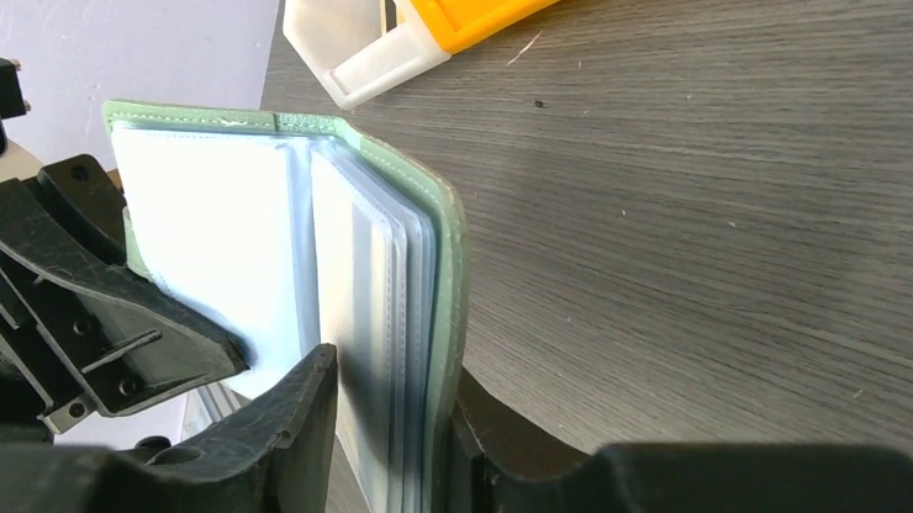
what's the side-to-side gap from the fingers to the sage-green cover seen at (417, 181)
Answer: Right by 0.008 metres
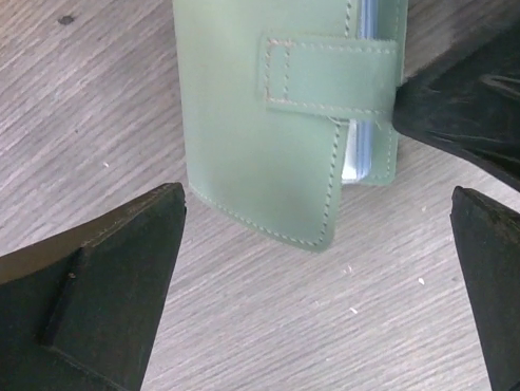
what's the side-to-side gap from the fingers to the card holder seen at (283, 76)
Answer: Left by 0.009 metres
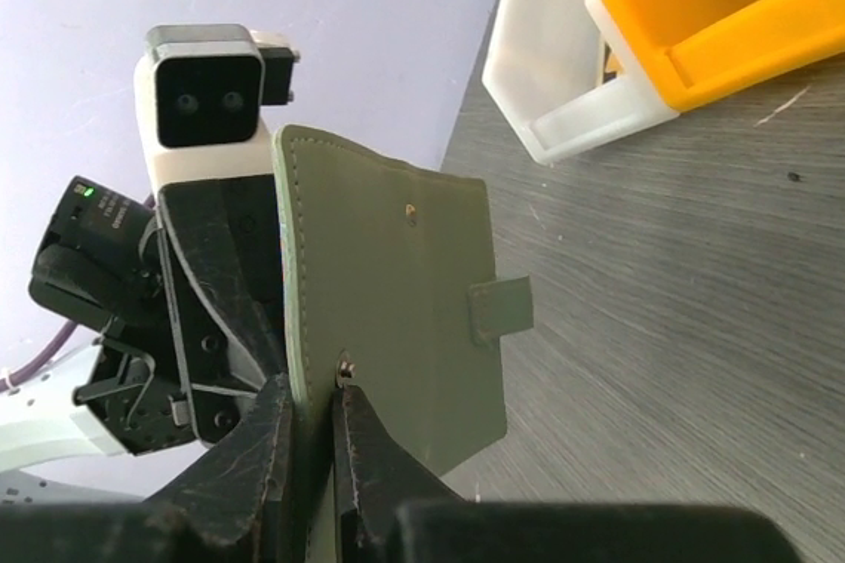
what's the side-to-side gap from the fingers to the green outer cover seen at (384, 220)
Answer: Right by 0.017 metres
